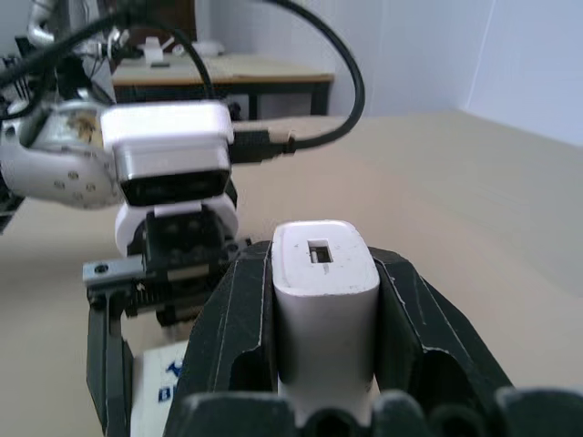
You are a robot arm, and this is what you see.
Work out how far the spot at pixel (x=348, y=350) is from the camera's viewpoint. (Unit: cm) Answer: 7 centimetres
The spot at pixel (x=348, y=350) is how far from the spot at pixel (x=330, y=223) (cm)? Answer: 3 centimetres
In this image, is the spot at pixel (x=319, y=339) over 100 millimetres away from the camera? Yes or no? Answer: No
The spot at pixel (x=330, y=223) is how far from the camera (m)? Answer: 0.09 metres
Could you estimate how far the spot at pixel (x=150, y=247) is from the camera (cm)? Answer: 17 centimetres
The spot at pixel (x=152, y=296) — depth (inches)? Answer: 7 inches
